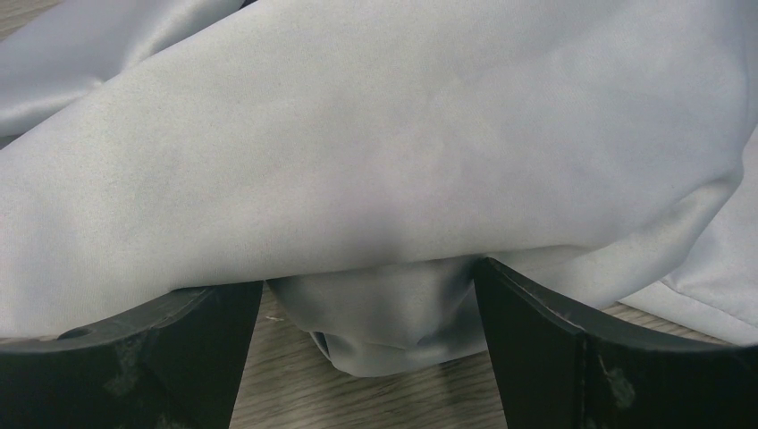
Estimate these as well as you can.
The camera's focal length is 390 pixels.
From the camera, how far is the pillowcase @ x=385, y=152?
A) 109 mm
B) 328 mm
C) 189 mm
A
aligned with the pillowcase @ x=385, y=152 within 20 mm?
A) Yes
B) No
B
